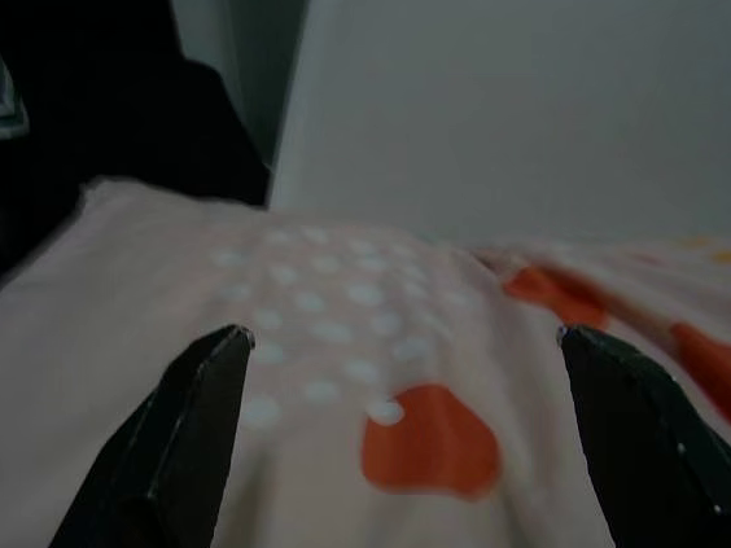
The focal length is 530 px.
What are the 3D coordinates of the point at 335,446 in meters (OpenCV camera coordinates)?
(-0.010, 0.056, 0.171)

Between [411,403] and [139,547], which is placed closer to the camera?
[139,547]

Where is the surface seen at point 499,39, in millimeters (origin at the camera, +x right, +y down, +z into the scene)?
(91, -159, 361)

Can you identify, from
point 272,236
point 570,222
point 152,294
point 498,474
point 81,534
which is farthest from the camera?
point 570,222

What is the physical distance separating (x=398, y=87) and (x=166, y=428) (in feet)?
1.071

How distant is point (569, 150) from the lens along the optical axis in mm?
373

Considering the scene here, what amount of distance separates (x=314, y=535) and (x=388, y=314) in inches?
4.32

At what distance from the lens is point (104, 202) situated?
339mm

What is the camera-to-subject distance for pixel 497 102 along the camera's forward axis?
0.367 meters

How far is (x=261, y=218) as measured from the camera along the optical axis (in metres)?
0.313

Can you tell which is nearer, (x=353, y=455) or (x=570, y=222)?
(x=353, y=455)

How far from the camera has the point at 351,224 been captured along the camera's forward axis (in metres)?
0.315

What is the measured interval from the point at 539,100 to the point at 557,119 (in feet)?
0.061

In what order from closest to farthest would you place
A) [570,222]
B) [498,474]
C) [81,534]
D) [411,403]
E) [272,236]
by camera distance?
[81,534]
[498,474]
[411,403]
[272,236]
[570,222]

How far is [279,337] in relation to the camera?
0.727ft

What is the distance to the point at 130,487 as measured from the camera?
0.217ft

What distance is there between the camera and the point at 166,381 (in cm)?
8.4

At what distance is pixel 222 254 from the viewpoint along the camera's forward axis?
0.274 m

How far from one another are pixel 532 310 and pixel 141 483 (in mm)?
201

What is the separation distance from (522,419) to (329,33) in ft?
0.910

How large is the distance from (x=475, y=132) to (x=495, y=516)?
0.924 ft

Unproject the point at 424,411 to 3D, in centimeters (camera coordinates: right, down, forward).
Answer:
(2.1, 4.8, 18.5)
